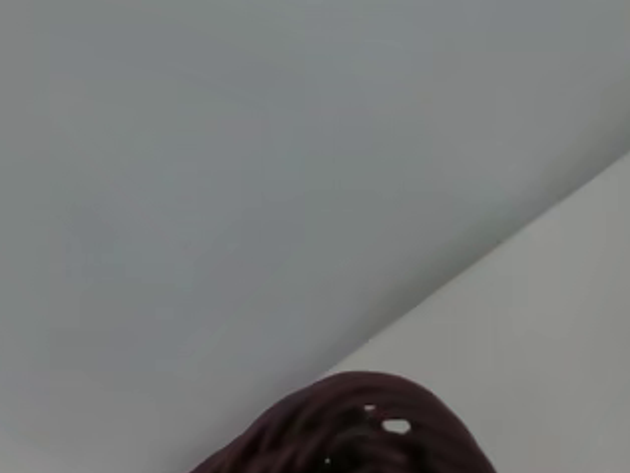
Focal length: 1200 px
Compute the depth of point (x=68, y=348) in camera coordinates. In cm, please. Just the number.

47.9

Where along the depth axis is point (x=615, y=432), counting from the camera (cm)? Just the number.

35.9

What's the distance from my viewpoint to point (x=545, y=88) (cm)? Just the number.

39.7

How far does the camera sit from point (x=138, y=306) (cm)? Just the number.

46.4

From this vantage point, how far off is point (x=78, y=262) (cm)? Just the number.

44.5

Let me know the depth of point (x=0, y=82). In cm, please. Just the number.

38.2

